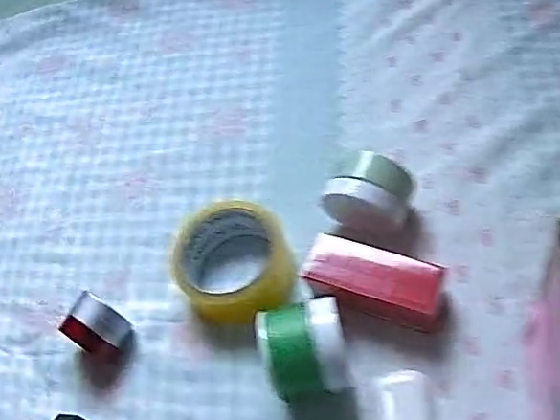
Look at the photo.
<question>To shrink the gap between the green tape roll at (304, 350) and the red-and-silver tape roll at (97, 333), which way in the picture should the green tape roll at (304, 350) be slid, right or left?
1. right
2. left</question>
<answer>2</answer>
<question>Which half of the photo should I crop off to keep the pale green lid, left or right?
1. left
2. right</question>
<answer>1</answer>
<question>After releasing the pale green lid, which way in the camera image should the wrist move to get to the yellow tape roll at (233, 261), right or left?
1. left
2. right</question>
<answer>1</answer>
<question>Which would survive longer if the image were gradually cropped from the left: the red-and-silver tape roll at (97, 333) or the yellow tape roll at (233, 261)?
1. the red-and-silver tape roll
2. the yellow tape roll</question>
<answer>2</answer>
